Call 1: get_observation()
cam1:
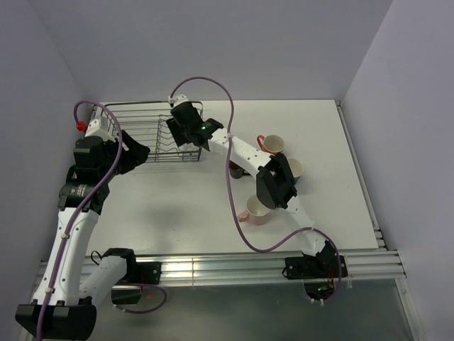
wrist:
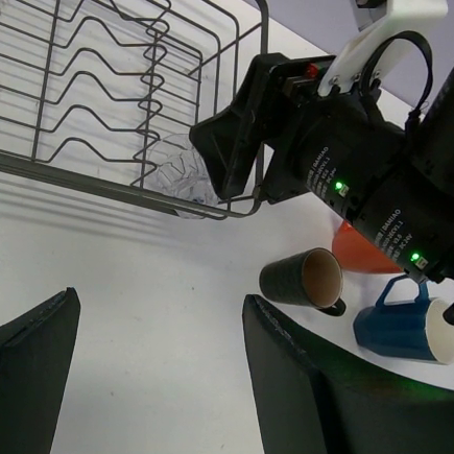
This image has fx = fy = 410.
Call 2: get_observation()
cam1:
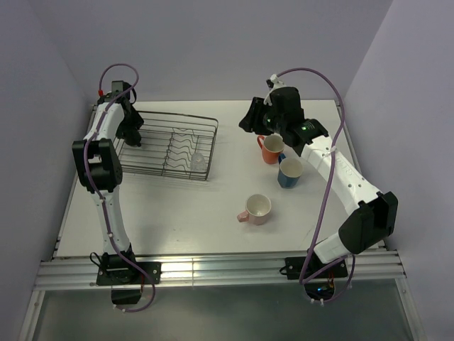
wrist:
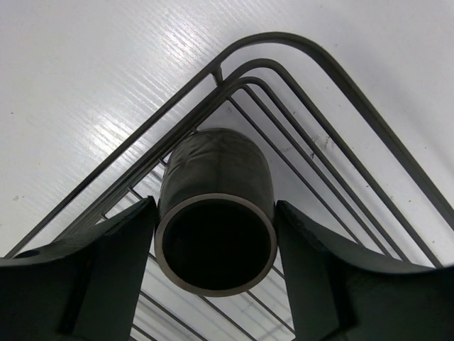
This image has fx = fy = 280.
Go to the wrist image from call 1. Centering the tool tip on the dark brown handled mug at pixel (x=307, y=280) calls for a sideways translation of 6.4 inches to the right.
